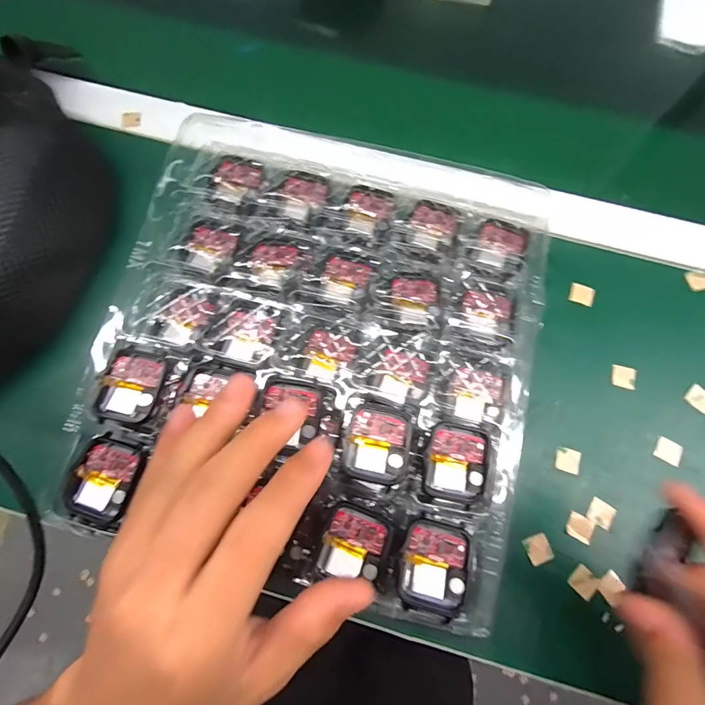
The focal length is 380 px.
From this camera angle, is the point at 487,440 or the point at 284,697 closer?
the point at 487,440

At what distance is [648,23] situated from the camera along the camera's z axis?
0.611 metres

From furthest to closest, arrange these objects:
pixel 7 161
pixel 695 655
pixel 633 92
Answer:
pixel 633 92 → pixel 7 161 → pixel 695 655

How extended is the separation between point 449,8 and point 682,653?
1.097m

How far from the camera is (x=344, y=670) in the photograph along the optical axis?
0.340 m

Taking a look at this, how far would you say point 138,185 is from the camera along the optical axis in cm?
31.5

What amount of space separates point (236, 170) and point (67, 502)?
241 mm

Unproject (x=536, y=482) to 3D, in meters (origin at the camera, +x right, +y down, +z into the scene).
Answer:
(0.123, 0.087, 0.255)

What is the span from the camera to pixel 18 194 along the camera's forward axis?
0.796 ft

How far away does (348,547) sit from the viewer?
0.694ft

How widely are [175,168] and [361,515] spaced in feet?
0.838

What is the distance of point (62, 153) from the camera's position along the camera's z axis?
0.897 ft

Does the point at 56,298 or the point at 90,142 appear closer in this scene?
the point at 56,298

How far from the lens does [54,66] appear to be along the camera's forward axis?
312mm

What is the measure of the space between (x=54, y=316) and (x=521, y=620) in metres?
0.365

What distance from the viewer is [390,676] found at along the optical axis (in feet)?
1.105

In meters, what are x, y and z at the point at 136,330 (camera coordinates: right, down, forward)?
(-0.141, -0.015, 0.249)

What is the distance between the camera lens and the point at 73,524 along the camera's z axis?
22.2cm

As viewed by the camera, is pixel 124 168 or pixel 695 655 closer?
pixel 695 655

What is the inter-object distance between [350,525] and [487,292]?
0.166 m

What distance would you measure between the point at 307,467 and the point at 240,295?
0.146 m

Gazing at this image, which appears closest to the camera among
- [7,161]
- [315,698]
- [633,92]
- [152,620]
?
[152,620]

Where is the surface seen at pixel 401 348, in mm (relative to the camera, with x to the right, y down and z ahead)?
(31, -3, 240)
